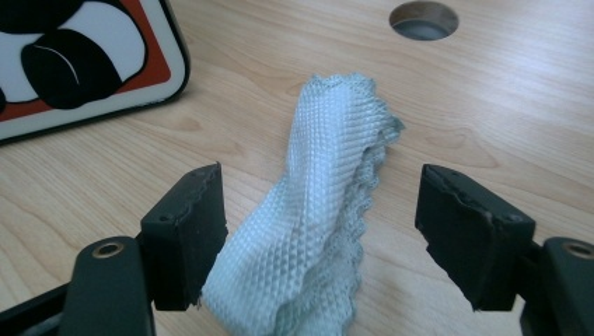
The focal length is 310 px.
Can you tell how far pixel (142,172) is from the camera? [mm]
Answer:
182 millimetres
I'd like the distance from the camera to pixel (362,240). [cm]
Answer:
14.6 centimetres
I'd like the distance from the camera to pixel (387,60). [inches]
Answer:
8.1 inches
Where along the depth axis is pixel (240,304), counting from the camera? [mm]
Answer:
106 millimetres
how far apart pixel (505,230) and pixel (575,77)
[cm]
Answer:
18.2 centimetres
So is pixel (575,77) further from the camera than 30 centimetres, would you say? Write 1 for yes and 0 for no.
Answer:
0
